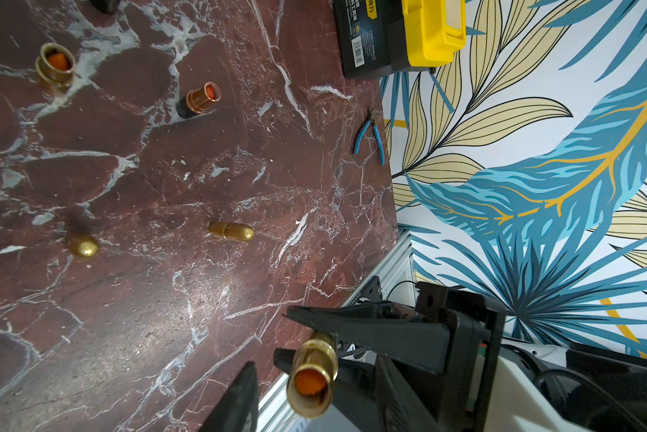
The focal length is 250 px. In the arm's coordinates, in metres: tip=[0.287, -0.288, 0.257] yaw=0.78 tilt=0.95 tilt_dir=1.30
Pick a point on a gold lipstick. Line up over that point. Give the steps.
Gold lipstick: pixel (311, 379)
Spot straight below the gripper: (311, 367)
Offset right in the image ~ 0.001 m
Offset up in the image ~ -0.005 m
Image right, in the arm's axes = (cos(yaw), sin(yaw)) = (cos(0.78), sin(0.78)) = (0.711, 0.703)
Image up, in the arm's axes = (-sin(yaw), cos(yaw)) = (-0.703, 0.711)
Move = offset right * image right + offset up * image up = 0.001 * (0.711, 0.703) + (-0.005) * (-0.703, 0.711) = (0.004, -0.003) m
Goal = tip + move = (0.287, -0.288) + (0.004, -0.003) = (0.291, -0.291) m
Distance to move = sqrt(0.004**2 + (-0.003)**2) = 0.005 m
Lined up already (within 0.02 m)? 0.005 < 0.02, so yes
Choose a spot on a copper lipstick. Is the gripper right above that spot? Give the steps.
Copper lipstick: pixel (198, 99)
Spot straight below the gripper: (311, 367)
Offset right in the image ~ 0.048 m, after correcting for the viewing angle (in raw pixels, the point is left of the landing spot)
Offset up in the image ~ 0.157 m
Image right, in the arm's axes = (cos(yaw), sin(yaw)) = (cos(0.78), sin(0.78)) = (0.711, 0.703)
Image up, in the arm's axes = (-sin(yaw), cos(yaw)) = (-0.703, 0.711)
Move = offset right * image right + offset up * image up = 0.048 * (0.711, 0.703) + 0.157 * (-0.703, 0.711) = (-0.076, 0.145) m
Goal = tip + move = (0.287, -0.288) + (-0.076, 0.145) = (0.211, -0.143) m
Distance to move = sqrt((-0.076)**2 + 0.145**2) = 0.164 m
Lined up (within 0.02 m)? 0.164 >= 0.02, so no
